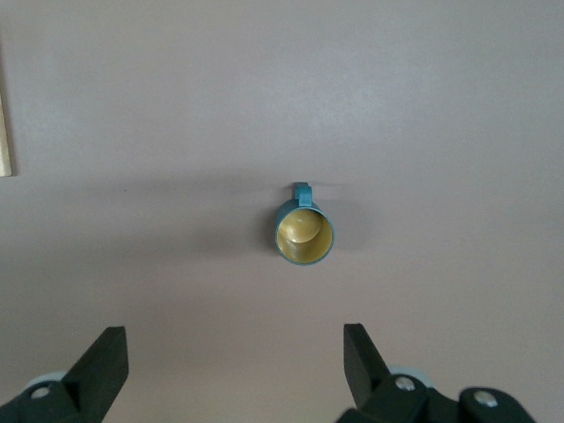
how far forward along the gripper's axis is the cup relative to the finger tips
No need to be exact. 43 cm.
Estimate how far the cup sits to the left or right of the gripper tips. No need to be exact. Right: 8 cm.
